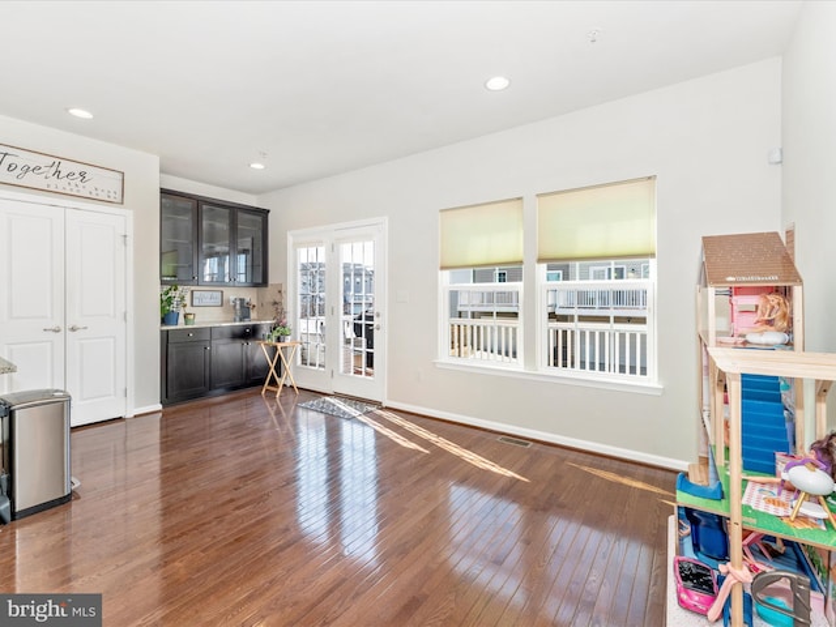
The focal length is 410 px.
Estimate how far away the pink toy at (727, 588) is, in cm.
130.7
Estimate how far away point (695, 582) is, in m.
1.531
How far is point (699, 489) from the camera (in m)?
1.476
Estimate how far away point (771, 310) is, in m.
1.899
